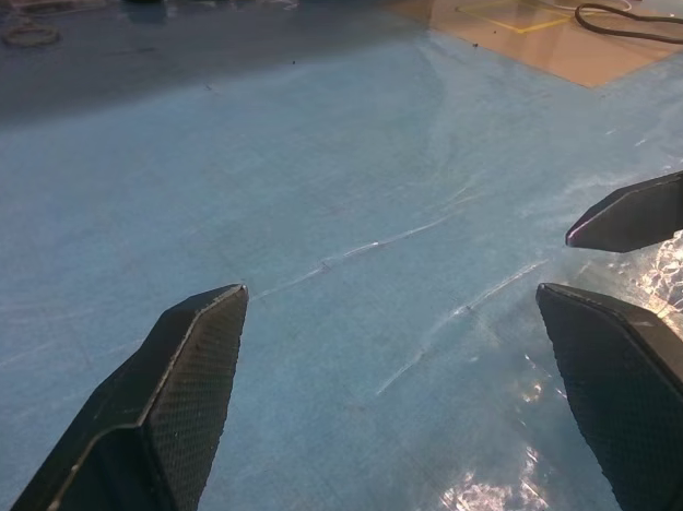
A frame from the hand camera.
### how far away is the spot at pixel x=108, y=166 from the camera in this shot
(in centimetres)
28.2

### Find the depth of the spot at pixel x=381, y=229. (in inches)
9.7

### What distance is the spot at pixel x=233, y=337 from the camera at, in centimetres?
9.3

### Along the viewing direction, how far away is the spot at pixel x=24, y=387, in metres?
0.165

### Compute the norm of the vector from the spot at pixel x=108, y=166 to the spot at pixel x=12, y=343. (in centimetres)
14.1

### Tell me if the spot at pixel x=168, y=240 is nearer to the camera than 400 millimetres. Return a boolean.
True

